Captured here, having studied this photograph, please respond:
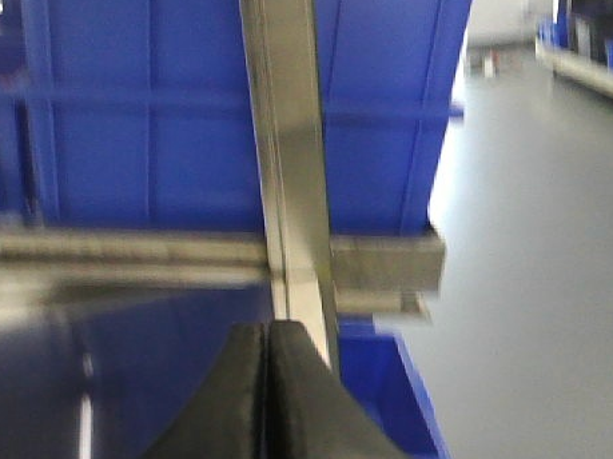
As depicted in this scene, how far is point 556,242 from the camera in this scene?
2569mm

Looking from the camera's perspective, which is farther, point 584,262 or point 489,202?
point 489,202

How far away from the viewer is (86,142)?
703 mm

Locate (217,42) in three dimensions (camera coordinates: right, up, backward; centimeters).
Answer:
(-9.1, 19.2, -66.8)

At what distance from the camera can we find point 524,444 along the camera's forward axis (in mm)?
1646

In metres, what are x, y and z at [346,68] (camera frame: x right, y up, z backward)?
(0.042, 0.169, -0.692)

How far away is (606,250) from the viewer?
249.5 centimetres

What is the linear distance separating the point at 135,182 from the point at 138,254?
0.08 m

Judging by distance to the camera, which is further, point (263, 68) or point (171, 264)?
point (171, 264)

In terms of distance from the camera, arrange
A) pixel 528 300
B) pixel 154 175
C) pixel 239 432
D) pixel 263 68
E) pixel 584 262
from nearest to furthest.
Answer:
pixel 239 432 < pixel 263 68 < pixel 154 175 < pixel 528 300 < pixel 584 262

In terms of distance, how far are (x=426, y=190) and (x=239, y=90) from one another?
0.23 meters

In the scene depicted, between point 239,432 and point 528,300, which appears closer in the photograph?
point 239,432

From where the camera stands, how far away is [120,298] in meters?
0.67

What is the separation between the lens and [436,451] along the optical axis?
1156 millimetres

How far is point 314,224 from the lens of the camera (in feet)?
2.16

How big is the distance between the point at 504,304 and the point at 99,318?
69.93 inches

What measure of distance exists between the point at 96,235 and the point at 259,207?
0.596ft

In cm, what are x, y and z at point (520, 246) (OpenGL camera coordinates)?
(79.9, -6.1, -256.2)

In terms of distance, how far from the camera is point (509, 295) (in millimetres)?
2244

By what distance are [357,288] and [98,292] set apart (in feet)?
0.93

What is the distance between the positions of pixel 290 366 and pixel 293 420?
0.055 ft

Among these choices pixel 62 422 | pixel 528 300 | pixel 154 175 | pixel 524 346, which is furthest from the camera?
pixel 528 300

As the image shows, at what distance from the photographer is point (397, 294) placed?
2.524 ft
